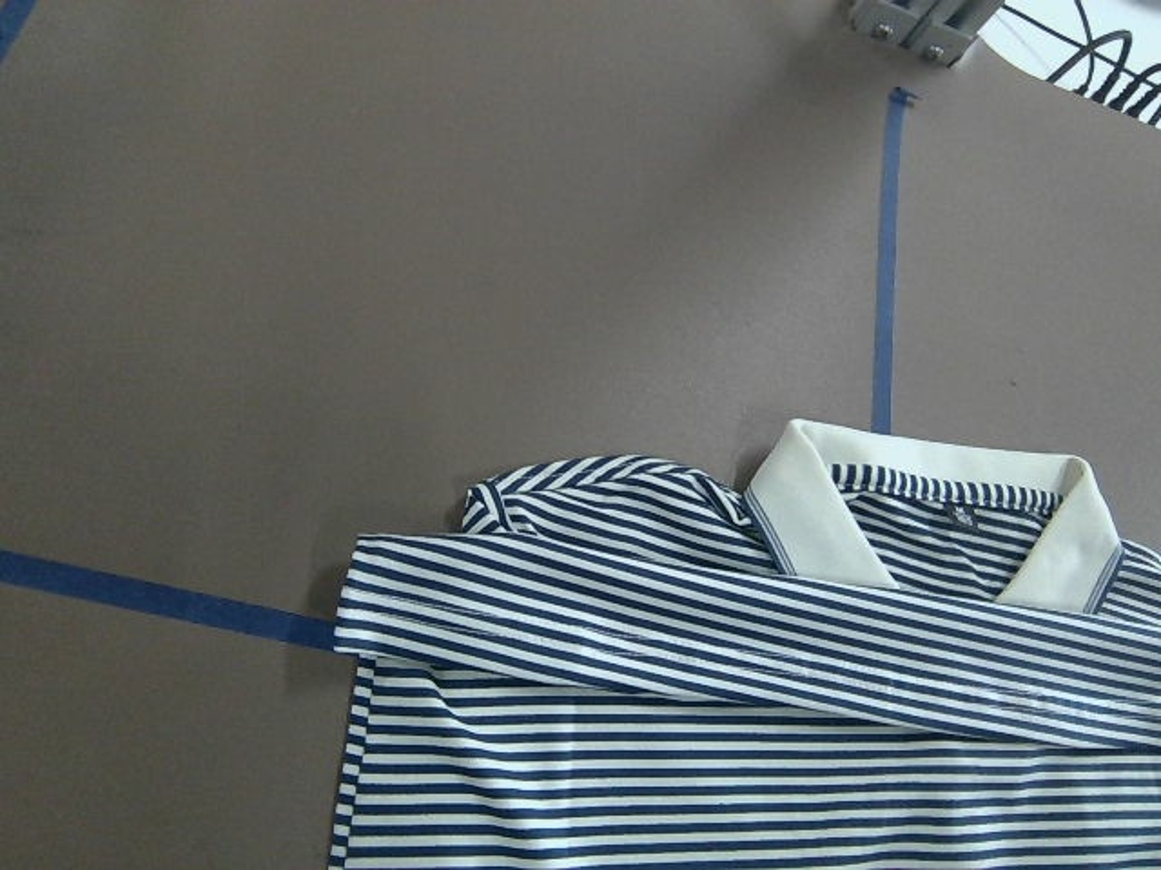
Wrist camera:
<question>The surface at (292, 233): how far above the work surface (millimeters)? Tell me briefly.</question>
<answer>Relative to the work surface, the height of the surface at (292, 233) is 0 mm.</answer>
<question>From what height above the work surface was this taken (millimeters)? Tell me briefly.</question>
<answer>The lens's height over the work surface is 310 mm.</answer>
